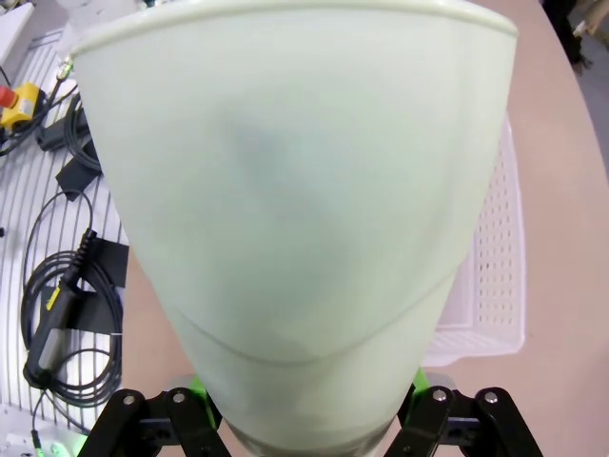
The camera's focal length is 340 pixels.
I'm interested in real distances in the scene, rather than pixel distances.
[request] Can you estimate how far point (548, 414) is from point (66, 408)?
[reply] roughly 66 cm
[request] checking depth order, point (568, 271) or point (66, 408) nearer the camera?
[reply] point (568, 271)
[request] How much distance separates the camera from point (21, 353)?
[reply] roughly 43 cm
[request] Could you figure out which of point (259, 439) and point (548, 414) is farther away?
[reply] point (548, 414)
